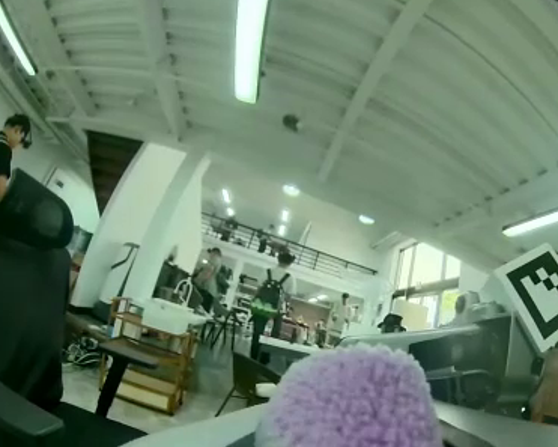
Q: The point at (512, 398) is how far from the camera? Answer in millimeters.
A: Roughly 67 mm
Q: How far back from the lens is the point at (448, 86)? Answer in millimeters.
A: Roughly 1423 mm
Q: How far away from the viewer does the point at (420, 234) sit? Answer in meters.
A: Roughly 3.008 m
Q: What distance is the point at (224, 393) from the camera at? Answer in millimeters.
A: Roughly 2070 mm
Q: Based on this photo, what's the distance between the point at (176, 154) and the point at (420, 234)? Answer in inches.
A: Roughly 157.6 in
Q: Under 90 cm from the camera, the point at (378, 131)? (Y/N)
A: N
